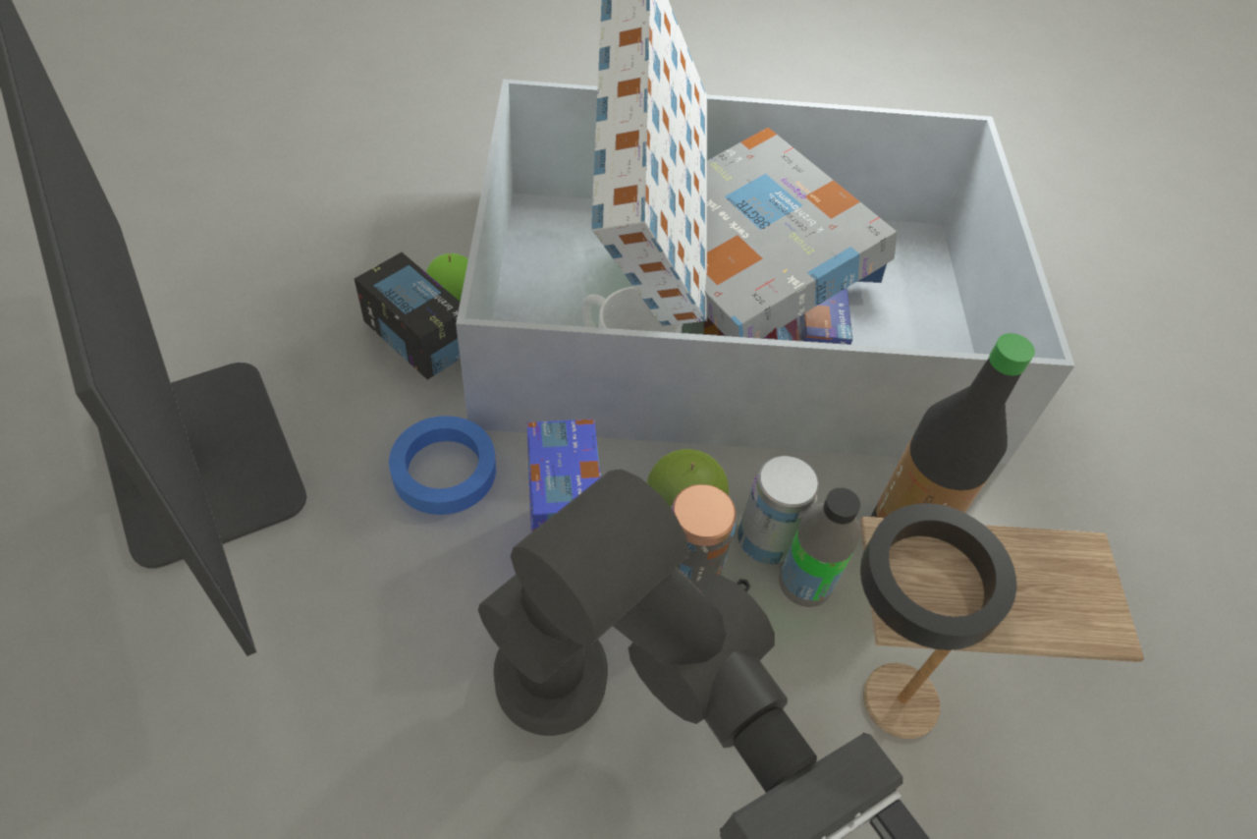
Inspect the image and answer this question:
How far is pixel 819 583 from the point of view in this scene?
88.6cm

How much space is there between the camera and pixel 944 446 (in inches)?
31.99

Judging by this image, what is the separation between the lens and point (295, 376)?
41.56 inches

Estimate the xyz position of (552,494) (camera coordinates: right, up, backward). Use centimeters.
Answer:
(-6.5, -6.4, -80.4)

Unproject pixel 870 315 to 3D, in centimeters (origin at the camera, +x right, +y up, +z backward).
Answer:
(30.1, 12.9, -116.9)

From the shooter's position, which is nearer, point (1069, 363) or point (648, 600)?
point (648, 600)

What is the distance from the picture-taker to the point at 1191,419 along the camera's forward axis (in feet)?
3.63

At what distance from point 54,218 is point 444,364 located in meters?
0.51

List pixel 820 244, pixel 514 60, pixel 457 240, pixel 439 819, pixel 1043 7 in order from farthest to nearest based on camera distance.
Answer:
pixel 1043 7
pixel 514 60
pixel 457 240
pixel 820 244
pixel 439 819

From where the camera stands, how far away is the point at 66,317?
0.52 metres

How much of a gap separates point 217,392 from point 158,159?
437 mm

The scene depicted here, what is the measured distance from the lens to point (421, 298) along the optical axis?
1.04 m

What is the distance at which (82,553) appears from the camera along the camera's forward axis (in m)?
0.91

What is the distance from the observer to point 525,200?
1.25 m

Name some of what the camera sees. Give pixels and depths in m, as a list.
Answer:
- monitor [135,367]: 0.696 m
- bottle [821,549]: 0.842 m

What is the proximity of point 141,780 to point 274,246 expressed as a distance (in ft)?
2.13

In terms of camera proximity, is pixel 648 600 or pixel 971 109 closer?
pixel 648 600

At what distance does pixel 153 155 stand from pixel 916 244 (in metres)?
1.03
